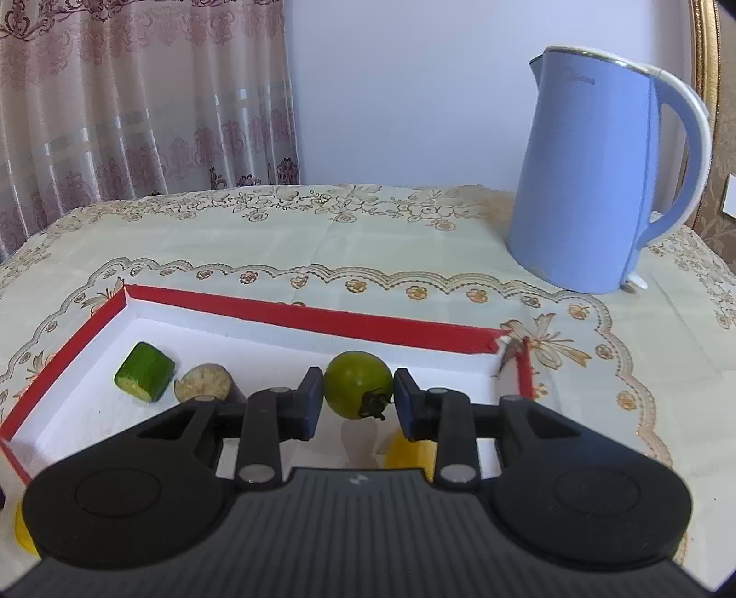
Pixel 588,94 closer than pixel 178,78? Reply YES or NO.

YES

How far from the camera would you say pixel 517,105 is?

79.5 cm

From where the camera sits, does pixel 448,191 lie nearer than pixel 291,76? Reply YES or NO.

YES

